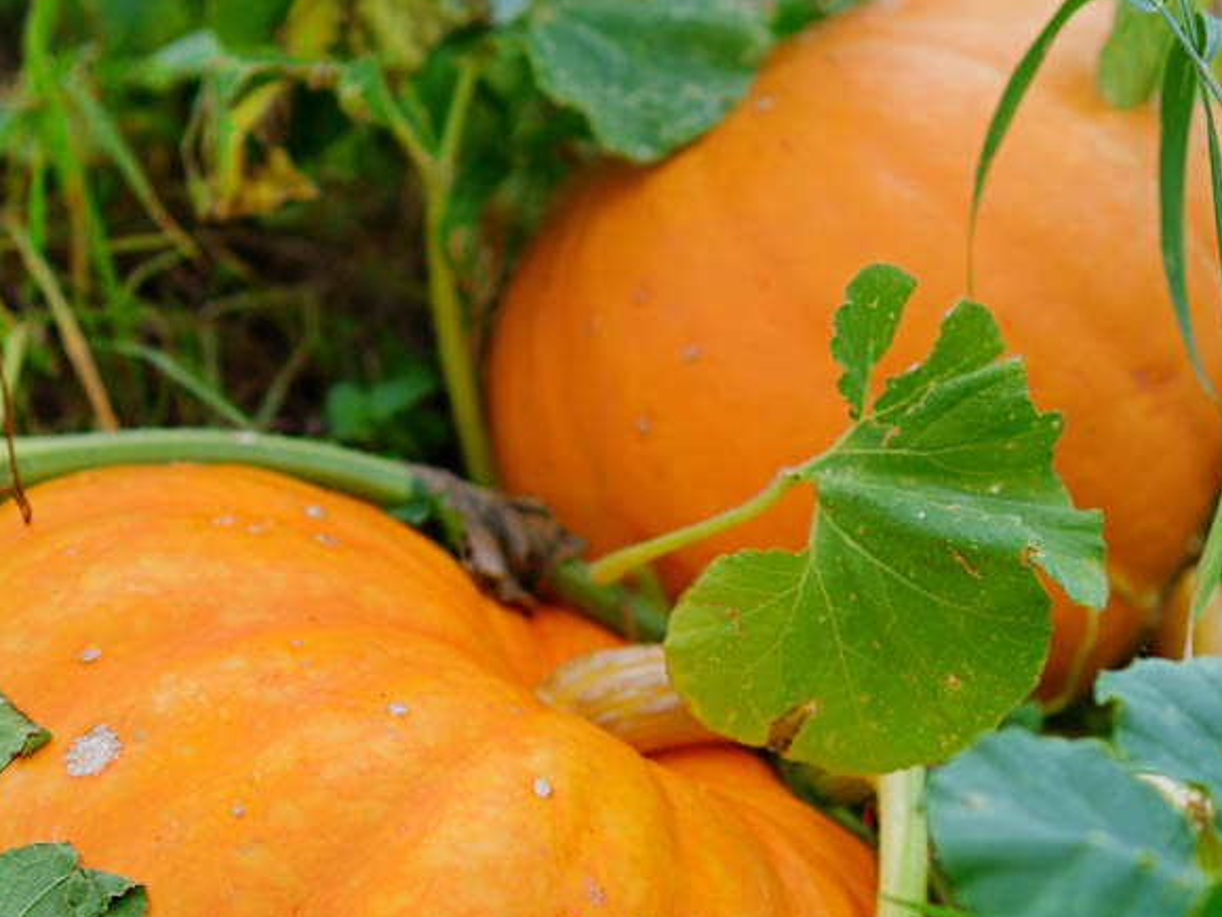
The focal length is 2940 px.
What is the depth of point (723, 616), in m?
0.847
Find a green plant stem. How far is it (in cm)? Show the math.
Location: (447, 275)
Edges: (464, 60), (468, 477)
Size in the image = sqrt((468 - 464)**2 + (477 - 60)**2) = 417 px
Actual size ~ 15.9 cm
Distance = focal length * actual size / size in the image = 2940 * 15.9 / 417 = 112.1 cm
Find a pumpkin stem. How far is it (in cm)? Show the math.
Location: (626, 698)
Edges: (555, 667), (730, 740)
Size in the image = sqrt((730 - 555)**2 + (740 - 667)**2) = 190 px
Actual size ~ 6.1 cm
Distance = focal length * actual size / size in the image = 2940 * 6.1 / 190 = 94.4 cm
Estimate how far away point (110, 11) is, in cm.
130.3
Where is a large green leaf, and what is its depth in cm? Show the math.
Location: (898, 570)
Edges: (763, 743), (1025, 376)
Size in the image = sqrt((1025 - 763)**2 + (743 - 376)**2) = 451 px
Actual size ~ 12.8 cm
Distance = focal length * actual size / size in the image = 2940 * 12.8 / 451 = 83.4 cm
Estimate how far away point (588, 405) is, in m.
1.044
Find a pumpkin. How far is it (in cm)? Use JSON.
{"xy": [359, 871], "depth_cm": 81.6}
